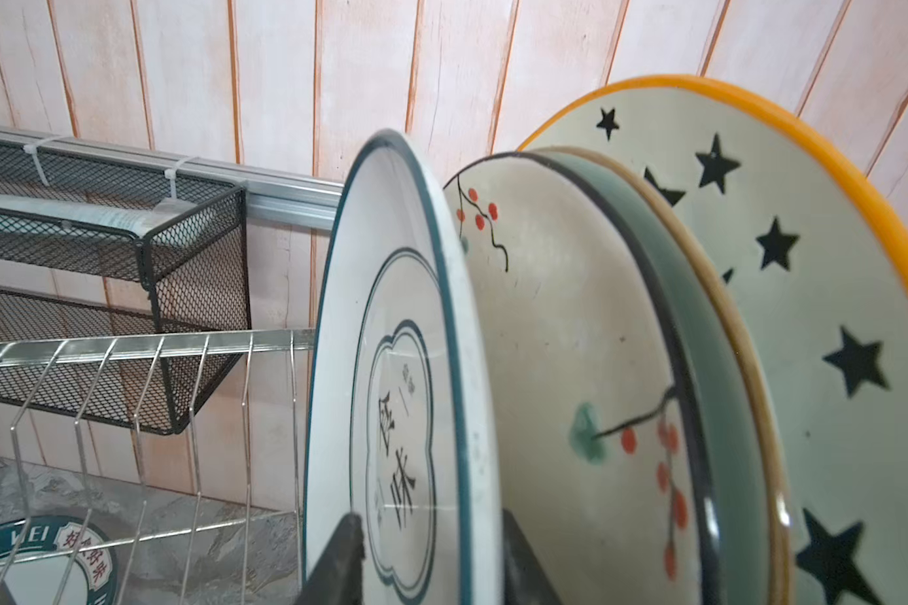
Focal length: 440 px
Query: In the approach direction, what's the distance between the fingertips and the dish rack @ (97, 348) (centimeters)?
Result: Close to 14.0cm.
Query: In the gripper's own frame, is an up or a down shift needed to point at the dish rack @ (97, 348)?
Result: The gripper should go down.
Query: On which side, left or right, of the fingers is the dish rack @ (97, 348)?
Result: It's left for the dish rack @ (97, 348).
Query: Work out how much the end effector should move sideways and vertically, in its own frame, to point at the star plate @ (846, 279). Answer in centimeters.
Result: It's 8.5cm right and 4.9cm up.
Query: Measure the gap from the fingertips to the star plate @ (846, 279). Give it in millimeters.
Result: The star plate @ (846, 279) is 100mm away.
